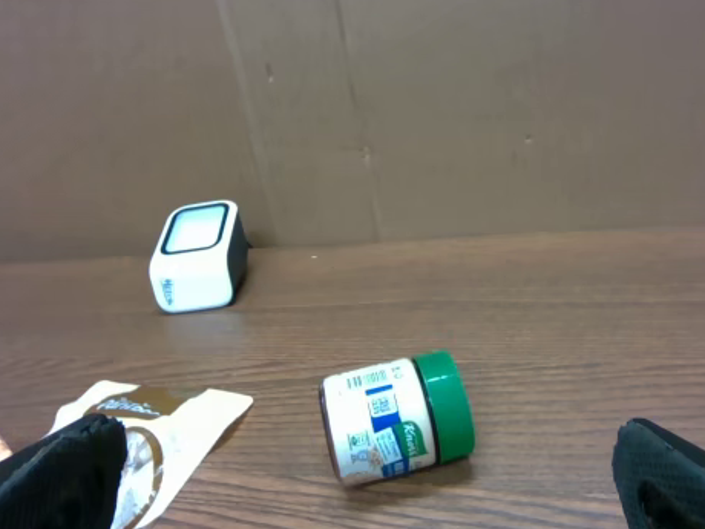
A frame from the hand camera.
What depth would a depth sensor at the camera report for the spot at pixel 650,374 in centimeters?
Answer:
34.9 centimeters.
The spot at pixel 285,419 — depth in centimeters?
Answer:
38.2 centimeters.
How far does the spot at pixel 347,494 lie from the point of view of this shot in centimeters?
Answer:
30.9 centimeters.
